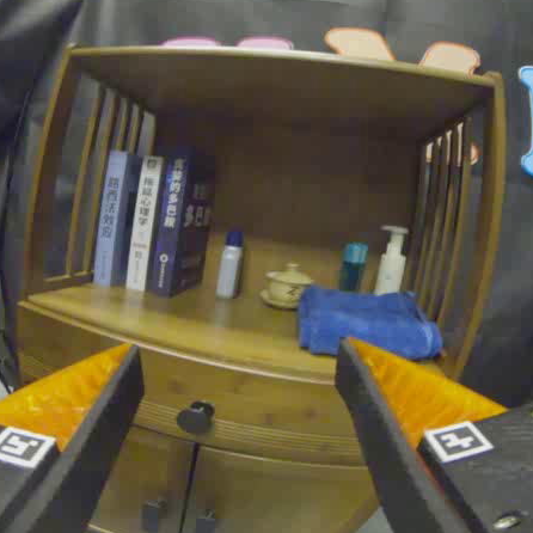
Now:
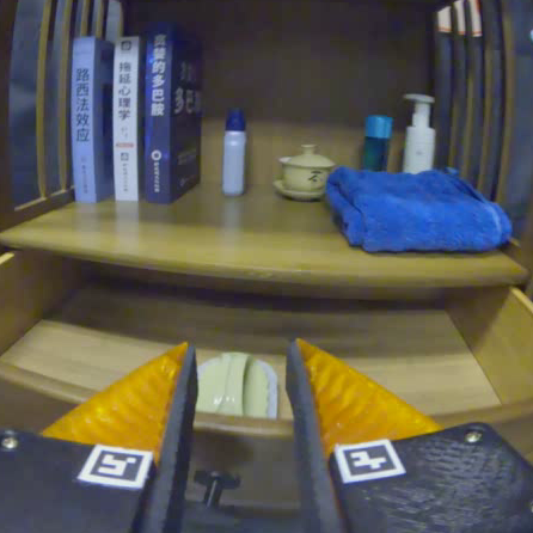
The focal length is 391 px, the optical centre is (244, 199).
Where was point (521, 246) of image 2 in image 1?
[447, 358]
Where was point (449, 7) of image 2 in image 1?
[433, 142]
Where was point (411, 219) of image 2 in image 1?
[349, 331]
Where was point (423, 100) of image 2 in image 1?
[398, 232]
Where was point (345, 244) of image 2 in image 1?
[298, 345]
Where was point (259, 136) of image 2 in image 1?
[255, 252]
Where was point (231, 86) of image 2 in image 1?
[239, 201]
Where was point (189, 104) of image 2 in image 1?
[198, 219]
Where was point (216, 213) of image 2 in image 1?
[208, 310]
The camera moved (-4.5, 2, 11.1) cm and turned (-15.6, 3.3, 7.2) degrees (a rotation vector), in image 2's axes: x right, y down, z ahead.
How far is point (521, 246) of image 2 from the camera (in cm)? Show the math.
In image 1: (447, 358)
Lens distortion: too large to triangulate
Estimated depth ~ 31.3 cm
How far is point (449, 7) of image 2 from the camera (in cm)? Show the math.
In image 1: (433, 142)
Lens distortion: too large to triangulate
Estimated depth ~ 47.8 cm
